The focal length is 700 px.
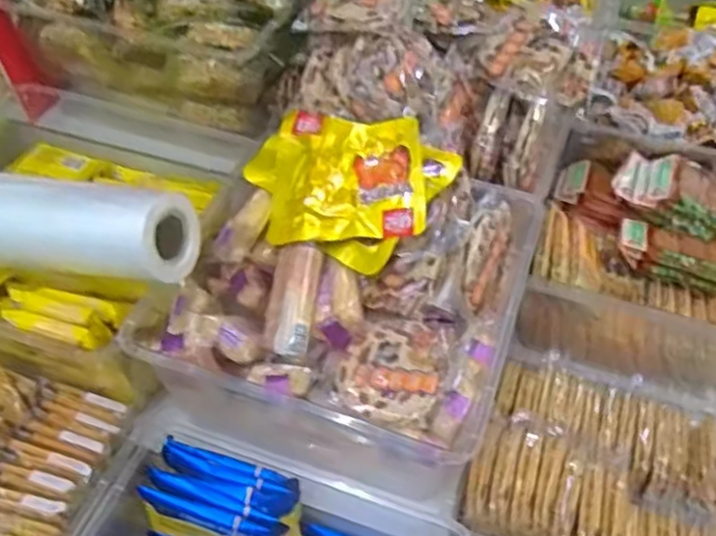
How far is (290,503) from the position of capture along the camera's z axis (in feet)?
1.878

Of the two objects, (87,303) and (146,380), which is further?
(146,380)

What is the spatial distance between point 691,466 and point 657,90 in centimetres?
51.5

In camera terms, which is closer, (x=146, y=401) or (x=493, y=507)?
(x=493, y=507)

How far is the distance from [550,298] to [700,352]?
0.175 meters

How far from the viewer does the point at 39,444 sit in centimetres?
58.0

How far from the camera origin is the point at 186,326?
0.587 metres

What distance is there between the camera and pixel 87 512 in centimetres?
55.3

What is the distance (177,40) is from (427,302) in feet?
1.187

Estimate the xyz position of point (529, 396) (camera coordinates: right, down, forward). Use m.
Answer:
(0.181, 0.136, 0.720)

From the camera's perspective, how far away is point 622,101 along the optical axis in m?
0.921

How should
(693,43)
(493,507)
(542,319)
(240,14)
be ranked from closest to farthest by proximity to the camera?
(493,507) < (240,14) < (542,319) < (693,43)

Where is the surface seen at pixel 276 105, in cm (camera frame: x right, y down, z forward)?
(-8.3, -16.5, 72.9)

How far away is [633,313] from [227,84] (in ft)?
1.641

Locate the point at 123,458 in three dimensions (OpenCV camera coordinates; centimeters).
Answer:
(-19.6, 16.0, 57.9)

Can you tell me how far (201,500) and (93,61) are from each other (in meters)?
0.466

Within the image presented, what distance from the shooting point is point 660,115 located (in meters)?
0.906

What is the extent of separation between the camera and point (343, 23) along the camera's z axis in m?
0.682

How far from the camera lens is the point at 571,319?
0.783 meters

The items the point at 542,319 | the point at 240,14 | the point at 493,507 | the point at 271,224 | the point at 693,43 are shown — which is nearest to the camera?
the point at 493,507

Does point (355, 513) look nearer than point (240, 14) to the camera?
Yes

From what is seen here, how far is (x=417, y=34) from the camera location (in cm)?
72.8

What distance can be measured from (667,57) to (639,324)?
0.405m
